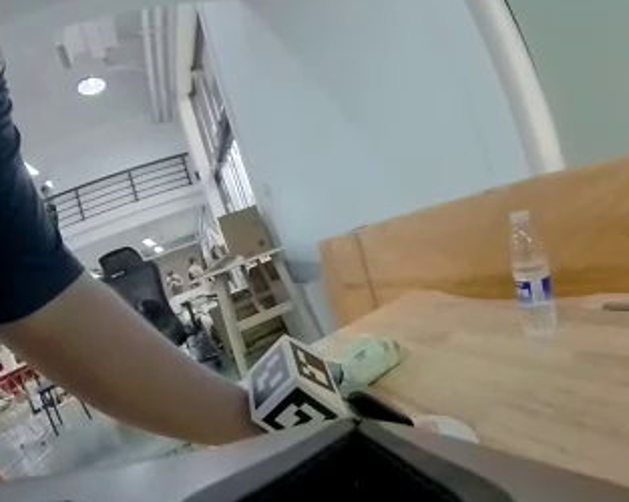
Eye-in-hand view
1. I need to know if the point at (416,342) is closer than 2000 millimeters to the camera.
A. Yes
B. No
A
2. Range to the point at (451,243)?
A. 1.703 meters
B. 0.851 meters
B
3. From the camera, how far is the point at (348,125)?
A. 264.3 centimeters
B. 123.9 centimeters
B
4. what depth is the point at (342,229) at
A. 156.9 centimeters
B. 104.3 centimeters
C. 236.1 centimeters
A
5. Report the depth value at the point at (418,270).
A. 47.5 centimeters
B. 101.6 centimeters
B
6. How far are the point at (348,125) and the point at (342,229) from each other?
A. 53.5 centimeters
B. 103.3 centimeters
A
